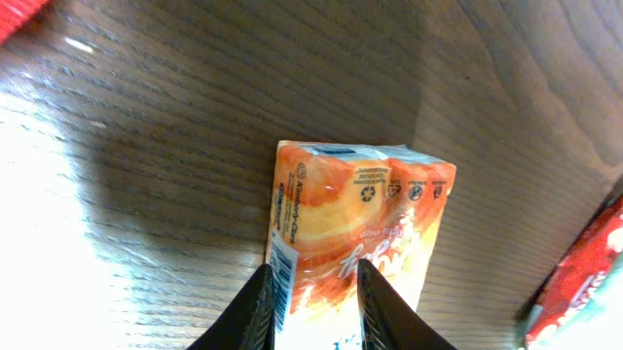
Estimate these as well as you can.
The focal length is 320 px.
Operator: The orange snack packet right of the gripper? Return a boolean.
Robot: True
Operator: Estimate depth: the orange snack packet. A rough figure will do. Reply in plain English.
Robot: Close to 82 mm.
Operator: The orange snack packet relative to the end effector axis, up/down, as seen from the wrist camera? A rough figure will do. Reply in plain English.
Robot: 32 mm up in the tool frame.
